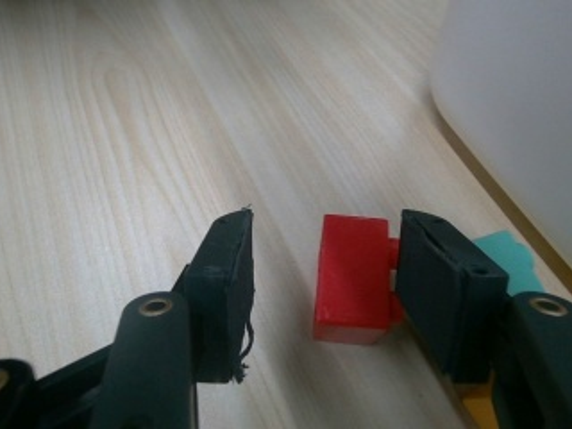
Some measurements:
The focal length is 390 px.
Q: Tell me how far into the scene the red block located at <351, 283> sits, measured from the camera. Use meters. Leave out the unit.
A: 0.096
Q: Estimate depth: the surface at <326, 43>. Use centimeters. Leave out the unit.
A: 18.9
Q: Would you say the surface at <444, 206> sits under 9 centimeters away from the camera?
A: no
